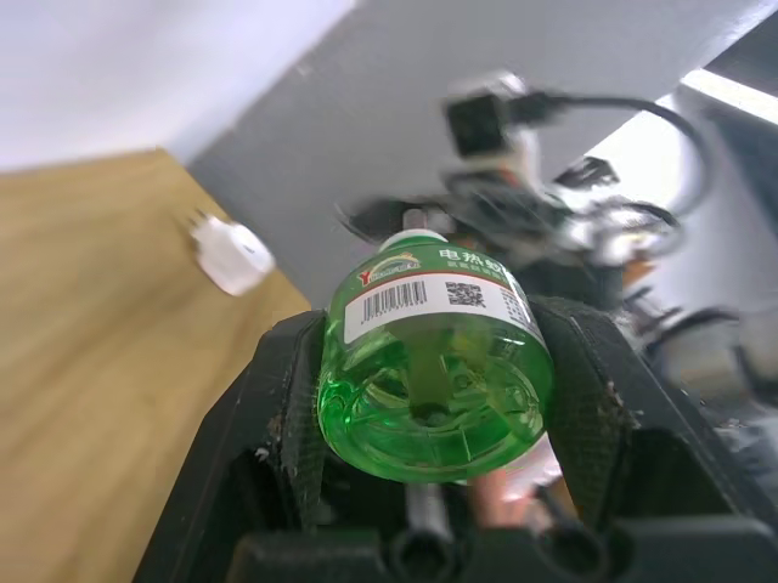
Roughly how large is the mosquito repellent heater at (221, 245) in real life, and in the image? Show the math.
True size: about 8.6 cm
Edges: (197, 221), (259, 283)
Size in pixels = sqrt((259 - 197)^2 + (283 - 221)^2) = 88 px
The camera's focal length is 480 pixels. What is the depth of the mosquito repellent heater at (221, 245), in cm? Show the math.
Distance from the camera = focal length * true size / size in pixels = 480 * 8.6 / 88 = 46.9 cm
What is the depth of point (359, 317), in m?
0.083
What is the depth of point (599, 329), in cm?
7.8
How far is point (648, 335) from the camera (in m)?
0.351
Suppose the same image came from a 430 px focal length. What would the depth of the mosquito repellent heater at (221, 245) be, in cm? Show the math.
Distance from the camera = focal length * true size / size in pixels = 430 * 8.6 / 88 = 42.0 cm
